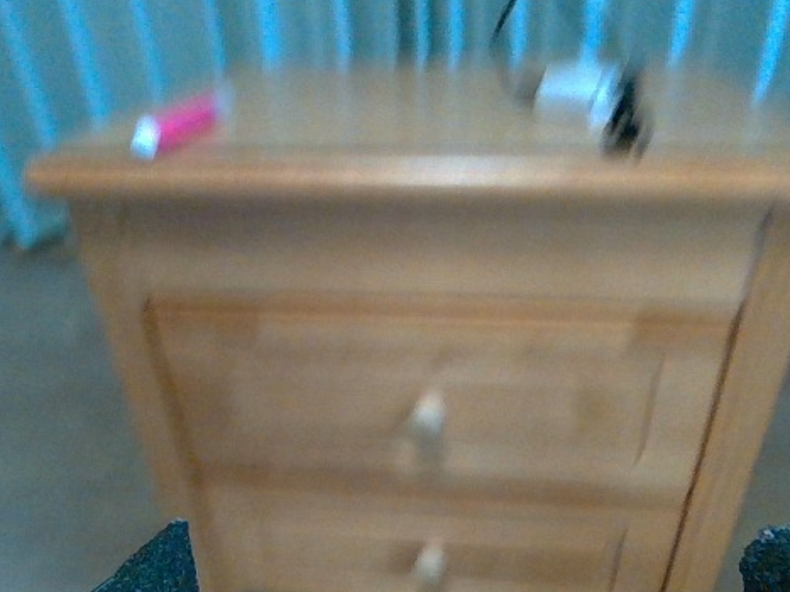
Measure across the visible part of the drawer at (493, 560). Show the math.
Physical size ≈ 35.4 cm
Edge pixels: (229, 544), (663, 571)
Size in pixels = √((663 - 229)² + (571 - 544)²) = 435 px
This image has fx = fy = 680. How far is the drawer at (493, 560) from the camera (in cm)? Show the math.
Distance from the camera = focal length · physical size / size in pixels = 680 · 35.4 / 435 = 55.3 cm
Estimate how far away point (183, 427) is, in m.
0.497
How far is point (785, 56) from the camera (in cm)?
119.3
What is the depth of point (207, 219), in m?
0.406
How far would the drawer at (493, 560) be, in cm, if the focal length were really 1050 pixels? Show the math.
Distance from the camera = focal length · physical size / size in pixels = 1050 · 35.4 / 435 = 85.4 cm
